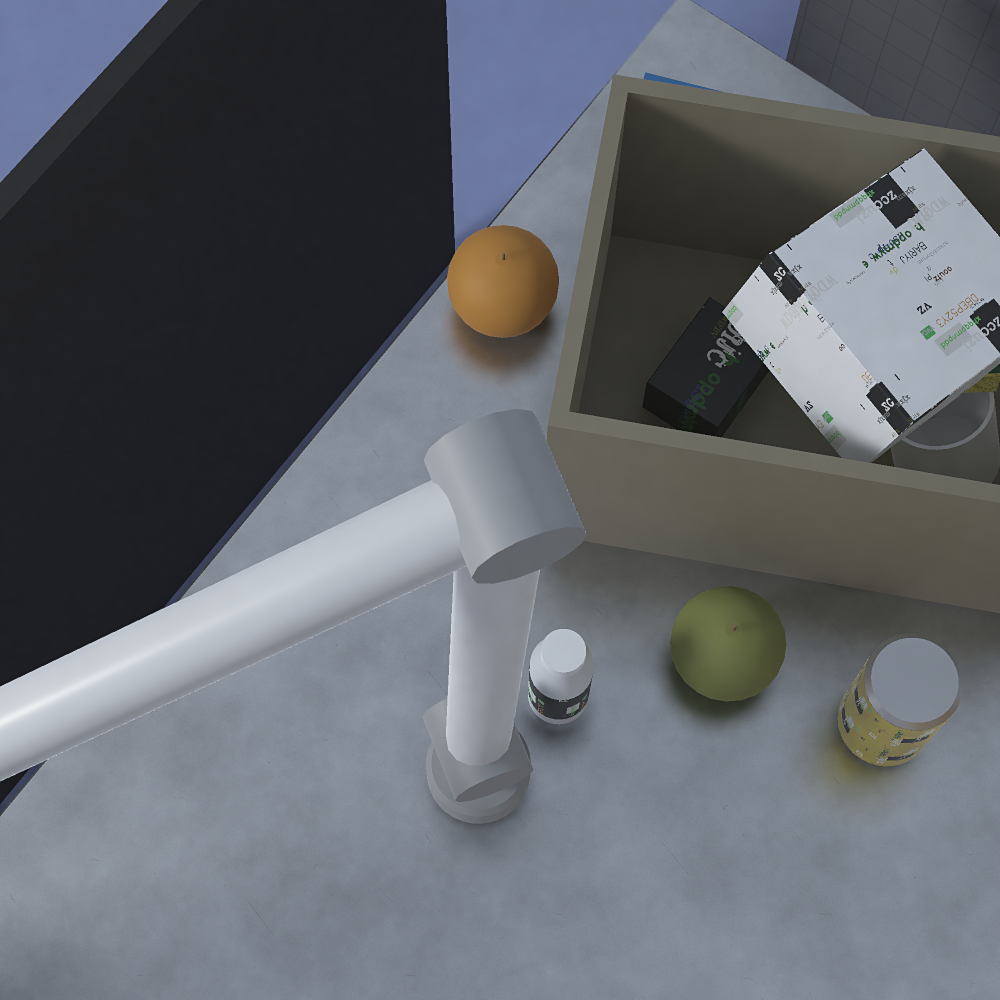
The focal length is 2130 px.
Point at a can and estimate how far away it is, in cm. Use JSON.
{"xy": [900, 699], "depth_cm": 140.7}
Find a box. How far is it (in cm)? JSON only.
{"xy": [705, 376], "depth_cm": 155.7}
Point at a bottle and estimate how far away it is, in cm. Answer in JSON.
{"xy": [560, 677], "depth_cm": 142.9}
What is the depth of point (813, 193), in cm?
152.9
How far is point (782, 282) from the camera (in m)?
1.369
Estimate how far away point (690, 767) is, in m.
1.515
